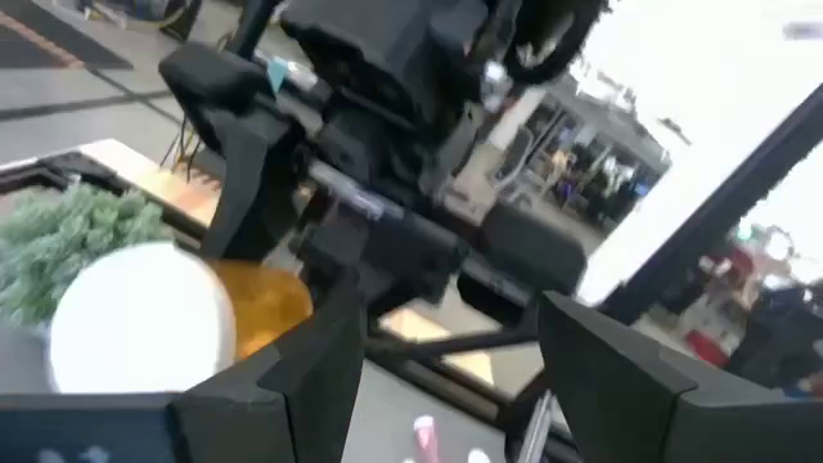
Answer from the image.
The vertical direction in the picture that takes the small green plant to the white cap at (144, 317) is down.
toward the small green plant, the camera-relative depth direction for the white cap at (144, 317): farther
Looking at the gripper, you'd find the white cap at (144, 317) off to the left in this shot.
